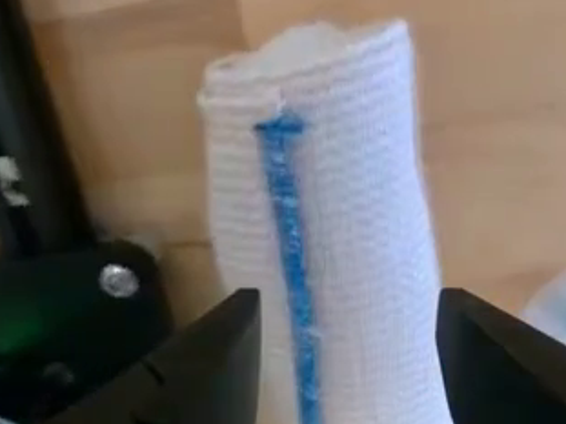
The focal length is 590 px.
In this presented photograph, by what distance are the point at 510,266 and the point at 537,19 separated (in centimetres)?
7.3

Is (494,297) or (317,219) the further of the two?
(494,297)

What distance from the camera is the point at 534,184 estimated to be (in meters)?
0.172

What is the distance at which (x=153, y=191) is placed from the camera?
18.0cm

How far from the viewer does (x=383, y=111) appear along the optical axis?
141 mm

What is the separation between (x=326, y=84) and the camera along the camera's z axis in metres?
0.137

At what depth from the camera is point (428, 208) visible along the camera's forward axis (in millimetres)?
177

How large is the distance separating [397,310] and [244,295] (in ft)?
0.224

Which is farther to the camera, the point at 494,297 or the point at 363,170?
the point at 494,297

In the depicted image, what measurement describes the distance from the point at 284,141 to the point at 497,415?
0.271 ft

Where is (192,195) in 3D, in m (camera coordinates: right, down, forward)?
(-0.028, -0.005, 0.180)

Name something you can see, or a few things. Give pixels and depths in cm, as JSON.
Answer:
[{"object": "white roll", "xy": [330, 244], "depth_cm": 15.0}]

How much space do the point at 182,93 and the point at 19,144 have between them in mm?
47

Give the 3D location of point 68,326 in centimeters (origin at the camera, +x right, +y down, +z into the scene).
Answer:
(-6.3, 3.4, 17.2)

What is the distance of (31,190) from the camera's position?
6.46 inches

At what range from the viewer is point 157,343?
0.172 meters

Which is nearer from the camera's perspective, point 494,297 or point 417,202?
point 417,202

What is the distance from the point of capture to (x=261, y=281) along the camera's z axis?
0.161 metres
